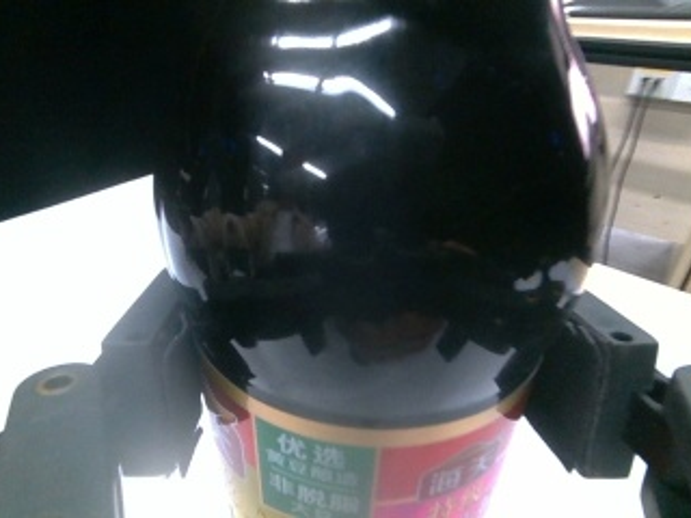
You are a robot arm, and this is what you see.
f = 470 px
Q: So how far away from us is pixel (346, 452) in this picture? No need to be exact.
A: Around 6 centimetres.
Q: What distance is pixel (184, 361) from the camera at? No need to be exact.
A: Around 8 centimetres.
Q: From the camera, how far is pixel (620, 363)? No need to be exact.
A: Around 7 centimetres.
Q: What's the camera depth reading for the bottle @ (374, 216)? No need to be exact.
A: Around 5 centimetres.
